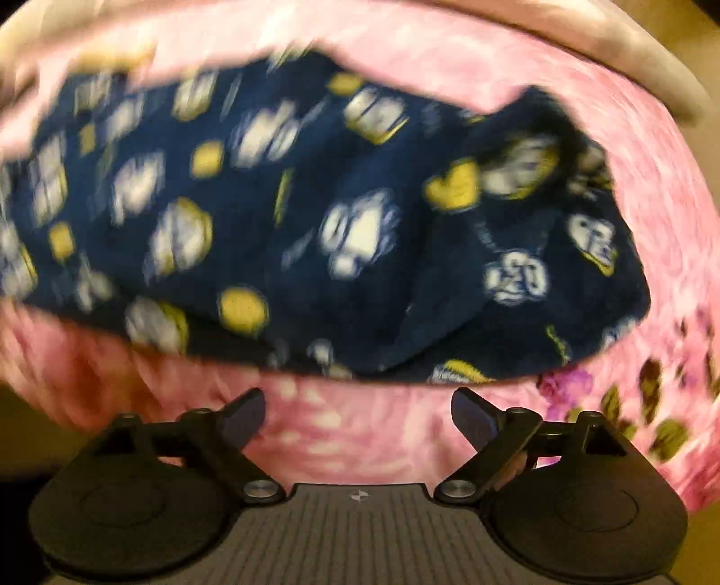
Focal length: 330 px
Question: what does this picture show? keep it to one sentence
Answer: a dark blue patterned piece of fabric lies crumpled on a pink floral surface, with a black two-fingered gripper in front of it.

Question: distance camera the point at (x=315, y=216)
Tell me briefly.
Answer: Roughly 222 millimeters from the viewpoint.

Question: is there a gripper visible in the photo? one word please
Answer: yes

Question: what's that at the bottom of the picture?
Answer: it's a black gripper with two fingers.

